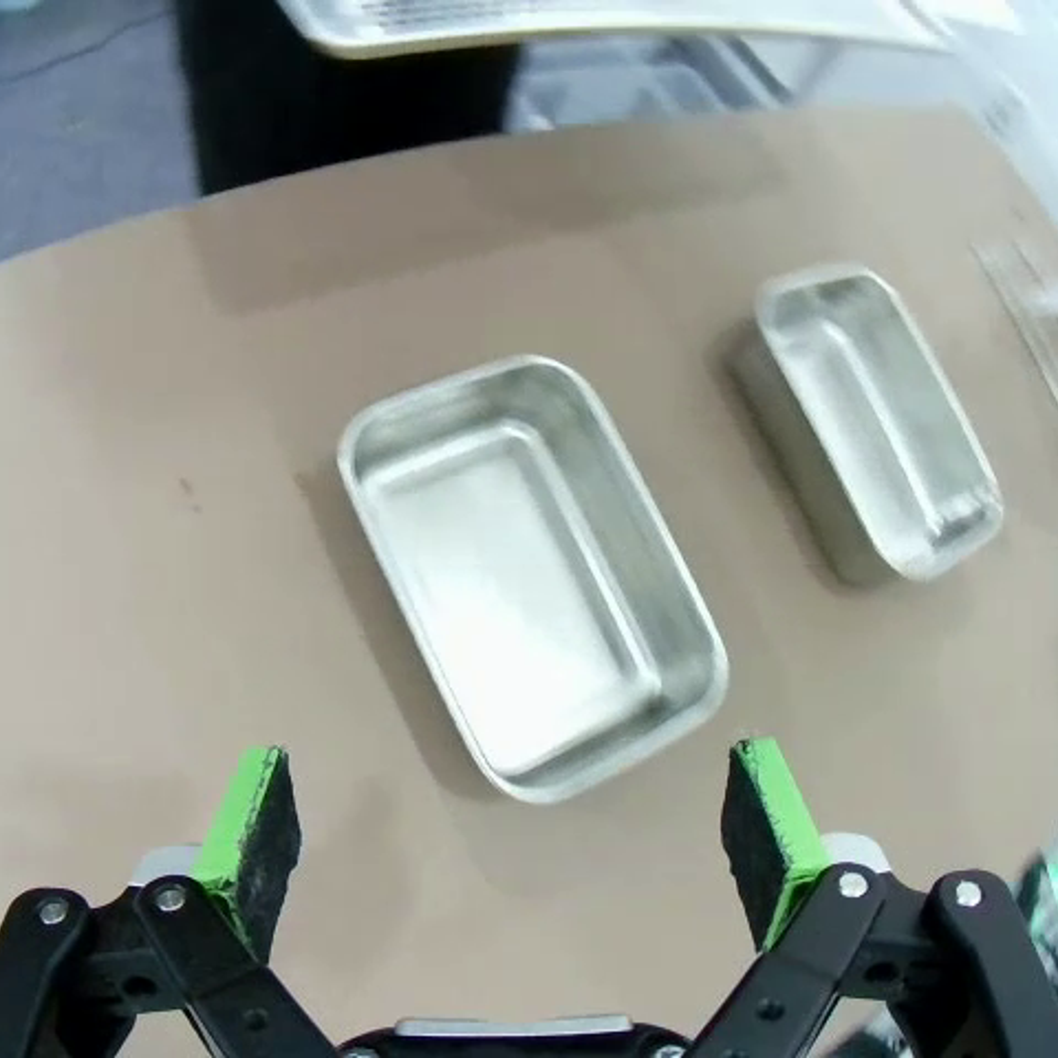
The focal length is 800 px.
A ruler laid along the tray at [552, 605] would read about 16.7 cm.
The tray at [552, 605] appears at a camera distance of 31.9 cm.
